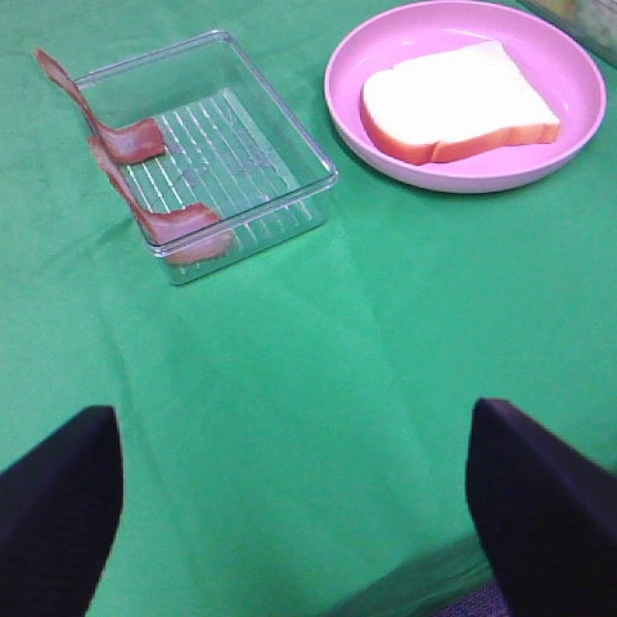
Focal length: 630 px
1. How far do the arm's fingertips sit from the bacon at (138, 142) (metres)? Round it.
0.43
